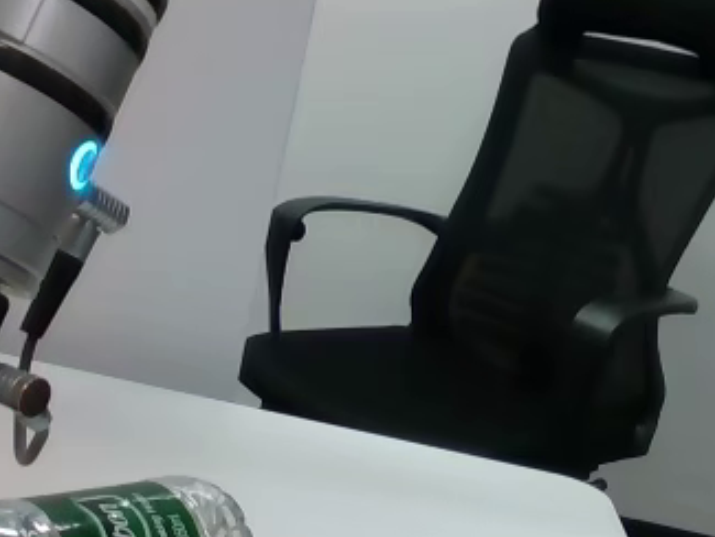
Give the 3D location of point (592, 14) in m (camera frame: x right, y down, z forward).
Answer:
(0.389, -0.420, 2.244)

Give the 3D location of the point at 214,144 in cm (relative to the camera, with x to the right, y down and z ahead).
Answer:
(-8.6, -7.5, 81.1)

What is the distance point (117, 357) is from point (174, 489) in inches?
15.05

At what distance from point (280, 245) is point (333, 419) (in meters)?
0.413

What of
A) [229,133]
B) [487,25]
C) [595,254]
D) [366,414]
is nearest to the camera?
[229,133]

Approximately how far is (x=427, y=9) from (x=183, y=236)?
6.229ft

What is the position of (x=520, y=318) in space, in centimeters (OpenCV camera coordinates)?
(27.2, 8.3, 223.7)

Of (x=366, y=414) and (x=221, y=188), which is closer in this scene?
(x=221, y=188)

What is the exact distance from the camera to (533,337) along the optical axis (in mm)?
2213

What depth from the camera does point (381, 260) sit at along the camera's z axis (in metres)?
2.756

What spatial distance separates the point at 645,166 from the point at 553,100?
0.219 metres

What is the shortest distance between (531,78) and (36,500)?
1990 millimetres

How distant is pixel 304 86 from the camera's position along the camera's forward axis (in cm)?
267.0

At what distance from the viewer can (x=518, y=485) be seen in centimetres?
74.4

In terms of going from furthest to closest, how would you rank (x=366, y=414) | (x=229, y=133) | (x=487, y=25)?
1. (x=487, y=25)
2. (x=366, y=414)
3. (x=229, y=133)

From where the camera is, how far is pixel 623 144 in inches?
87.32

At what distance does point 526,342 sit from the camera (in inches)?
87.31

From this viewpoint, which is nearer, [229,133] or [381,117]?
[229,133]

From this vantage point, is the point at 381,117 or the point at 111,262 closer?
the point at 111,262

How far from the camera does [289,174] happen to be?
2712 millimetres

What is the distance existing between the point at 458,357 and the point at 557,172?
1.163 ft

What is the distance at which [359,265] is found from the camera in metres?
2.758

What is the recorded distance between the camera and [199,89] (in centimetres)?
80.3
